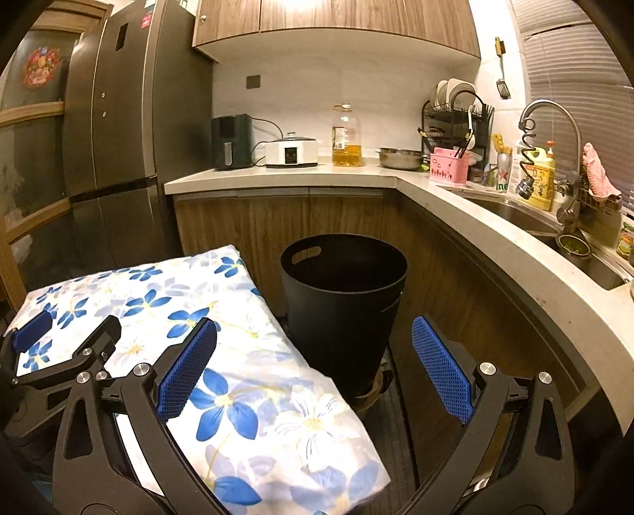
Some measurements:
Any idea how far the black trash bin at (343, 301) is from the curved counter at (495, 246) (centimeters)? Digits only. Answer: 25.9
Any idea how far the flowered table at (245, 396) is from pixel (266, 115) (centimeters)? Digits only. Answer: 144.2
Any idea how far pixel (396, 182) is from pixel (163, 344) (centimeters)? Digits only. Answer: 88.1
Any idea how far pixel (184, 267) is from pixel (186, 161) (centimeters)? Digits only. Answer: 78.8
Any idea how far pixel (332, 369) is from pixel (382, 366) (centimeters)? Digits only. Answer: 27.5
